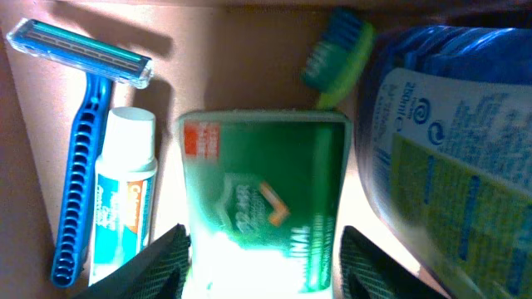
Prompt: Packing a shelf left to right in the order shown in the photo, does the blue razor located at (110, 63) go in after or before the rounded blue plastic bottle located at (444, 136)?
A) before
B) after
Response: A

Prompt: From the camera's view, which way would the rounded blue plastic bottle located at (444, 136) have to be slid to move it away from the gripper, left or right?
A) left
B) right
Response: B

